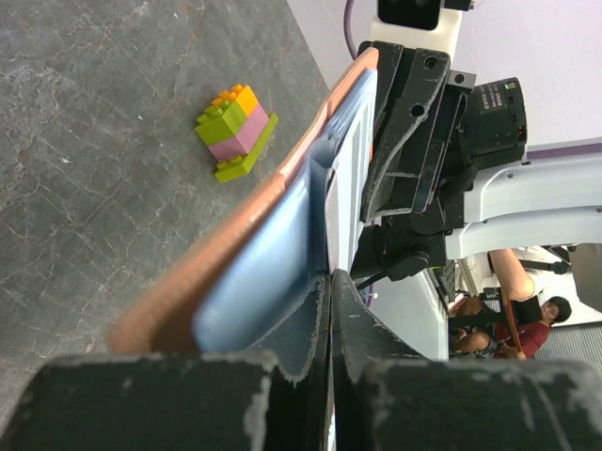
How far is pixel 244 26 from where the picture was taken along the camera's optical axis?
1.533 feet

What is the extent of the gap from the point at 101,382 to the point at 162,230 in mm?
275

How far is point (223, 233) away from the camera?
0.340ft

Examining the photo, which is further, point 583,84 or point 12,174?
point 583,84

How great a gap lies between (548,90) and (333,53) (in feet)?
1.123

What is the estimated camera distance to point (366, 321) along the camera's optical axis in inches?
3.65

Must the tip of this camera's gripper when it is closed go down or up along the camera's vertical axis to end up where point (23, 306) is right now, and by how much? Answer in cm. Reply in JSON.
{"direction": "down", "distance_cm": 2.1}

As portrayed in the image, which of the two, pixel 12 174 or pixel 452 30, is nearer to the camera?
pixel 12 174

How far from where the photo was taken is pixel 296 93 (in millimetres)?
548

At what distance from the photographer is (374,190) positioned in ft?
0.725

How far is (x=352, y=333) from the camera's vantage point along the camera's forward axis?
8.5cm

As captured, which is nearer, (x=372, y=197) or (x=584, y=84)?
(x=372, y=197)

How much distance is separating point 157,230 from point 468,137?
253 mm

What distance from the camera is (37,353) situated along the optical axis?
0.212 metres

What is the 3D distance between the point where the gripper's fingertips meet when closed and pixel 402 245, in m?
0.314

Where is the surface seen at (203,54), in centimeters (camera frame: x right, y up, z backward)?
(-9.0, 16.1, -38.9)

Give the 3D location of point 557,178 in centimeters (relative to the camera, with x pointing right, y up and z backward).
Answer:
(23.5, 4.4, -35.1)

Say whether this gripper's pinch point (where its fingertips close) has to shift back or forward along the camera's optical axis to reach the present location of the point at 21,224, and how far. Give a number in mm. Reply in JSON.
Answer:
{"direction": "forward", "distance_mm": 71}

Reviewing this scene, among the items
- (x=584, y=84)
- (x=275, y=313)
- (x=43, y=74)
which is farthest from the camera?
(x=584, y=84)

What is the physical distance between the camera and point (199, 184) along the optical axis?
0.342 meters

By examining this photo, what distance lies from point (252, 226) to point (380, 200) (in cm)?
14.9

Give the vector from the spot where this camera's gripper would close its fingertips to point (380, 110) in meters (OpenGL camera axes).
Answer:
(0.036, 0.087, -0.089)

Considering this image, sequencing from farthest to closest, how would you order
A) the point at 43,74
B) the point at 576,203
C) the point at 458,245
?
1. the point at 458,245
2. the point at 576,203
3. the point at 43,74

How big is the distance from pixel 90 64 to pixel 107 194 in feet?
0.292

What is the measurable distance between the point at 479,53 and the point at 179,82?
1.523 feet

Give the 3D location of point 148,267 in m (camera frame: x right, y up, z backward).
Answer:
(-0.101, -0.028, -0.280)

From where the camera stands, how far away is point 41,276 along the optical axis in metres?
0.222
